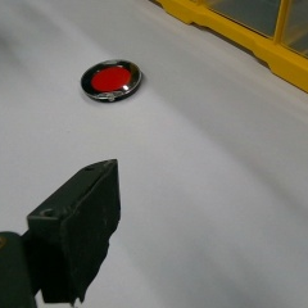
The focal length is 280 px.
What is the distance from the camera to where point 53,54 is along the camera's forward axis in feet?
1.184

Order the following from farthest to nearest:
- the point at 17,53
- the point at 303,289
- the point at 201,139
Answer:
the point at 17,53, the point at 201,139, the point at 303,289

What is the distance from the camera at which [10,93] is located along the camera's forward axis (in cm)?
32.4

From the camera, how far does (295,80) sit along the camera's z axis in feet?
0.857

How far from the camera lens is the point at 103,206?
84 mm

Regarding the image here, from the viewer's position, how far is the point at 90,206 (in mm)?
77

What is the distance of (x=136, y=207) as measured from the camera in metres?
0.213

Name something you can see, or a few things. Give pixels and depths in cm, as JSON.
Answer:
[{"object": "disc", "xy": [112, 79], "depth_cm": 30.1}]

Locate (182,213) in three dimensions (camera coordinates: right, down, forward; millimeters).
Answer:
(22, 44, 203)

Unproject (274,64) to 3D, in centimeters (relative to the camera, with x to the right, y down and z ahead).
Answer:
(12.5, -9.3, 27.5)

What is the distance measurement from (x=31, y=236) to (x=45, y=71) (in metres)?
0.311

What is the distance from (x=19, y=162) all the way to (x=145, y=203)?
0.398ft

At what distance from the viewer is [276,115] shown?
246 mm

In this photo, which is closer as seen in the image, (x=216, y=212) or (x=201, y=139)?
(x=216, y=212)

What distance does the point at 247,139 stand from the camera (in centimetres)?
23.4

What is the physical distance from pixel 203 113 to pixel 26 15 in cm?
32.9

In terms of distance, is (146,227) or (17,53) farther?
(17,53)

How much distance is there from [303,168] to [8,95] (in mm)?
303
